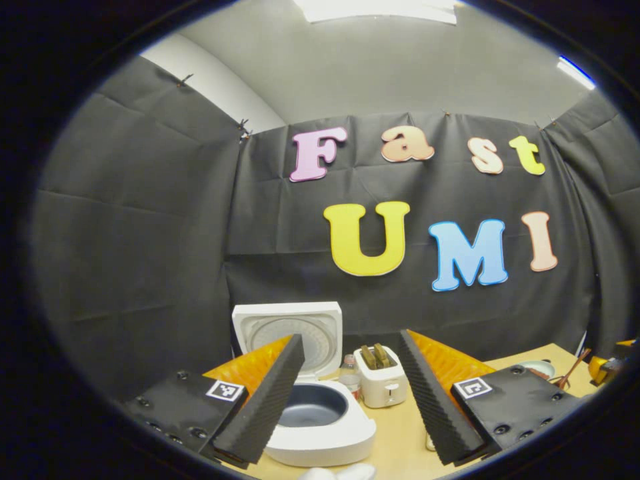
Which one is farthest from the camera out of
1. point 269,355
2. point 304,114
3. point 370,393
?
point 304,114

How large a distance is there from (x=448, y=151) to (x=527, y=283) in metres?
0.789

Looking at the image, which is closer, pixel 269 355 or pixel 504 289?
pixel 269 355

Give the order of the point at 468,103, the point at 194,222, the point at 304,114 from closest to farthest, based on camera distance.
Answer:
the point at 194,222
the point at 468,103
the point at 304,114

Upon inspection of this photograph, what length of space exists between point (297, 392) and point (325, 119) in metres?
1.416

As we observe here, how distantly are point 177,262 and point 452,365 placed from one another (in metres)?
0.959

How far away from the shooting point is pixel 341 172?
95.2cm

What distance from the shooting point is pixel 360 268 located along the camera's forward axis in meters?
0.831

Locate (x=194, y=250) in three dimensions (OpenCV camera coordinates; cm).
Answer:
(-58.0, 5.0, 85.4)

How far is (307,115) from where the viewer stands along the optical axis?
8.329 ft

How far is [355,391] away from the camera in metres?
0.486

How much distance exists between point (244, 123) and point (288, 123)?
74.18 inches

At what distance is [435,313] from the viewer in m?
0.714

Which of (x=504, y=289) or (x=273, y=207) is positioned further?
(x=273, y=207)

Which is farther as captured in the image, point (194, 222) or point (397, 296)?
point (194, 222)

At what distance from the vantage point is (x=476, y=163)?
0.736 metres

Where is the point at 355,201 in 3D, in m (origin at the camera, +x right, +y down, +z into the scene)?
(0.152, -0.193, 0.901)

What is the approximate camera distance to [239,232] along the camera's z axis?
1038 mm

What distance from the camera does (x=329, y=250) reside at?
894mm

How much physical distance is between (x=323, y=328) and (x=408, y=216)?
2.008ft

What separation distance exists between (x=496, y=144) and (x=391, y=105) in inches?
74.82

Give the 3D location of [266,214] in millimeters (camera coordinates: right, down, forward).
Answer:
(-266, -142, 1018)

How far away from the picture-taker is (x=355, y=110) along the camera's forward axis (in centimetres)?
229.4
